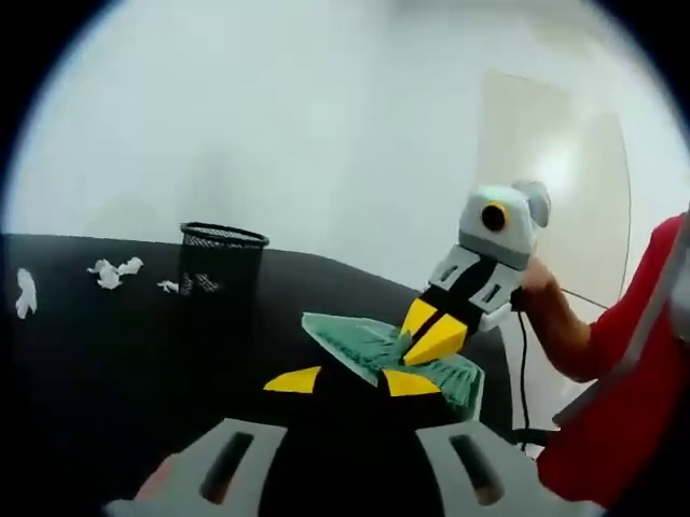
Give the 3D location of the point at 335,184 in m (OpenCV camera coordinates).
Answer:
(-0.065, -0.319, 0.856)

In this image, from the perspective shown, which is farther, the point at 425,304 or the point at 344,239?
the point at 344,239

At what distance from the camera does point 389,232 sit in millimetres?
748

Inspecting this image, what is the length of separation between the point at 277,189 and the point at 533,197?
0.67 m

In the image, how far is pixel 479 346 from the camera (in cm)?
32.3

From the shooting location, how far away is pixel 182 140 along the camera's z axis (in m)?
0.36

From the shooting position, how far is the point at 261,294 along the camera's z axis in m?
0.32

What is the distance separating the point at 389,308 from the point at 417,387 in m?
0.34

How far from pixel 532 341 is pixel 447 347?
1.965 feet

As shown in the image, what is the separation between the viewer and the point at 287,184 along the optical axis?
0.68m

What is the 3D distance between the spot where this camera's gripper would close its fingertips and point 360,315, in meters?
0.23

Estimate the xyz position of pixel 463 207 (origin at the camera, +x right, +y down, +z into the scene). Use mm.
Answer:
(334, -177, 616)

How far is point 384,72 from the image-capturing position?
74.1cm

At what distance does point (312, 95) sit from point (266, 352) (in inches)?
30.49

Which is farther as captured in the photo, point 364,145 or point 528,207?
point 364,145

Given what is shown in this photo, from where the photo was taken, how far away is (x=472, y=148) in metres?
0.59

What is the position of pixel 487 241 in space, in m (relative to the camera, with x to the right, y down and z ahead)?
(0.123, -0.022, 0.181)

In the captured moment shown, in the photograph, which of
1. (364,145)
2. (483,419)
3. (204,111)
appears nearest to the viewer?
(483,419)

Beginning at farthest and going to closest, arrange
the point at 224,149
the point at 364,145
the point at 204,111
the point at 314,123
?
the point at 364,145 > the point at 314,123 > the point at 224,149 > the point at 204,111

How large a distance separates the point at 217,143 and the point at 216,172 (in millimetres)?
78

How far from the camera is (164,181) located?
36.9 centimetres

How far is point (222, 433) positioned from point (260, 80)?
731mm

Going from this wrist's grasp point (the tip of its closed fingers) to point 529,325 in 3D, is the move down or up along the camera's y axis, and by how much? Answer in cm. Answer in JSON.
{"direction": "down", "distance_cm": 12.3}

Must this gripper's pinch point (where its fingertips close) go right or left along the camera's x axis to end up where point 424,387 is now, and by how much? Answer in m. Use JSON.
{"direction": "right", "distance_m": 0.033}

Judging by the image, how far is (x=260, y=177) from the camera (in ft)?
1.94

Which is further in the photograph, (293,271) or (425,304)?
(293,271)

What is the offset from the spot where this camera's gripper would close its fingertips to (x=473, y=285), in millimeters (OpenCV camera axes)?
(106, -33, 50)
